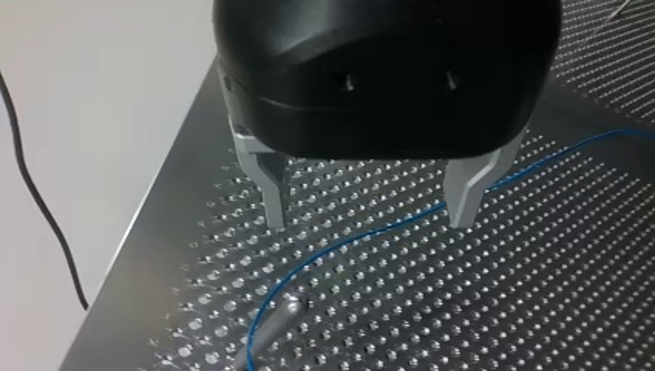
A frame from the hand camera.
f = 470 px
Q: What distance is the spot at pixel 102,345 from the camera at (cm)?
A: 32
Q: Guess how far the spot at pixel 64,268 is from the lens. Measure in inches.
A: 13
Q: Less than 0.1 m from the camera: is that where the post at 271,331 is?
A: No
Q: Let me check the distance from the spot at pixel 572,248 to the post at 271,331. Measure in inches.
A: 16
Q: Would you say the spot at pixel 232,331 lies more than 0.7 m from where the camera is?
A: No
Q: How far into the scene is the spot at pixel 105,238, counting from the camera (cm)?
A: 36
